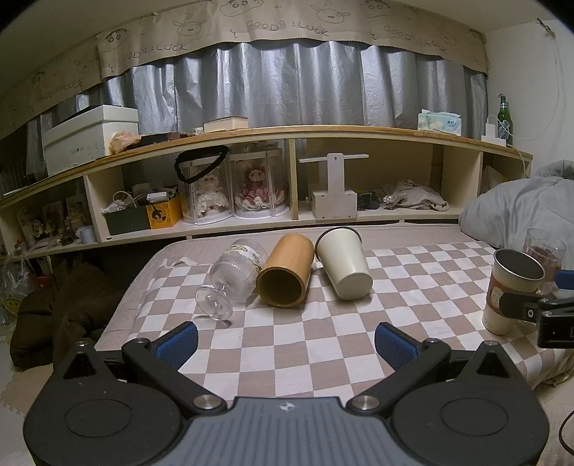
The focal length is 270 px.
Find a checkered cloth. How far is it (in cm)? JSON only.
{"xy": [315, 348], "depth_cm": 31.2}
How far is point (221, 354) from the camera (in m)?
0.309
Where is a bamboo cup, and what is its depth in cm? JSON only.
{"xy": [287, 284], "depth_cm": 41.4}
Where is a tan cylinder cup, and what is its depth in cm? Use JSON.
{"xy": [511, 262], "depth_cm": 28.3}
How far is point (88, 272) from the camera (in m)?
0.739
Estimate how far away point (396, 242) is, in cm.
63.9
